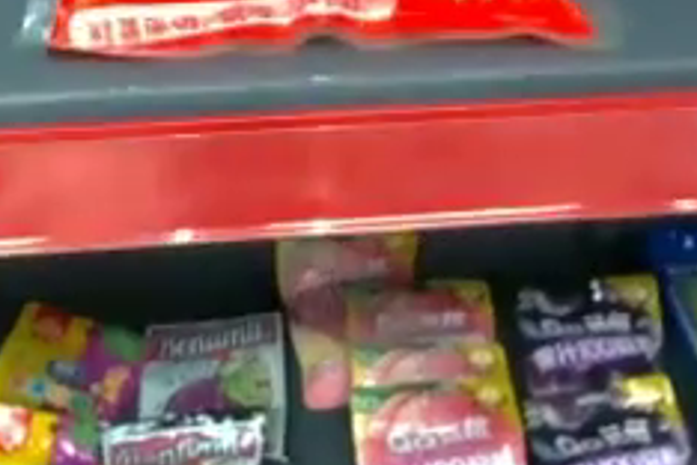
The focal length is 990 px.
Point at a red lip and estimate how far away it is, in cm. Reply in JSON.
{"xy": [233, 168], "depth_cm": 30.4}
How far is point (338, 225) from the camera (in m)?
0.311
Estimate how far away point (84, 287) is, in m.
0.768
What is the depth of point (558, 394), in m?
0.696
